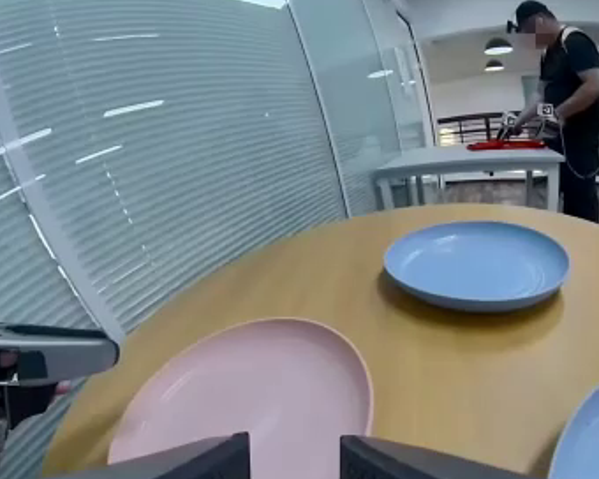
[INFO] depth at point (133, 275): 55.5 centimeters
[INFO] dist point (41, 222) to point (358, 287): 60.6 centimeters
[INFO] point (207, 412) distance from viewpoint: 22.9 centimeters
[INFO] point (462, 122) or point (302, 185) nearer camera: Point (302, 185)
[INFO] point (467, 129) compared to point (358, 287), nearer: Point (358, 287)
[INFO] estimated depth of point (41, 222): 40.0 centimeters
